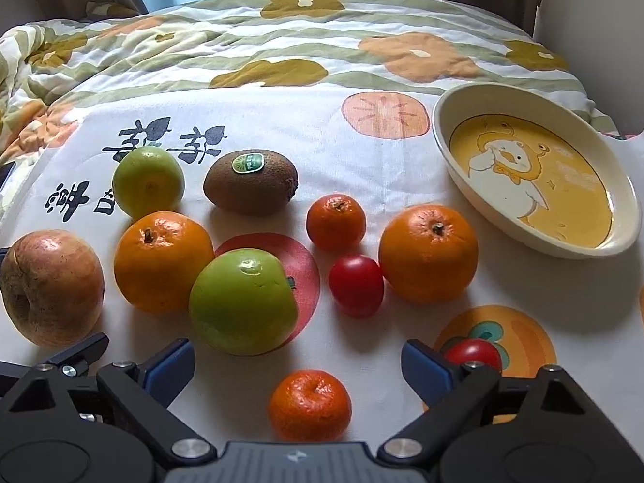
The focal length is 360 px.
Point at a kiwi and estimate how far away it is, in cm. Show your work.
Pixel: (250, 182)
Edge pixels: (204, 179), (297, 185)
Apparent size = sqrt((297 - 204)**2 + (185 - 179)**2) = 93 px
Real size ~ 6.3 cm
Depth = focal length * real size / apparent size = 360 * 6.3 / 93 = 24.4 cm
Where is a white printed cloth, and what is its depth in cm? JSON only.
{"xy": [339, 145], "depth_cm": 28.3}
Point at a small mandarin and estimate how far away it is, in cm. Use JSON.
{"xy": [310, 405], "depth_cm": 15.0}
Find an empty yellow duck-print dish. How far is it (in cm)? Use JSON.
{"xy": [537, 232], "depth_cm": 18.1}
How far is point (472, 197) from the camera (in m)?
0.216
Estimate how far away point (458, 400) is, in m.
0.072
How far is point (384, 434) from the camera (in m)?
0.165
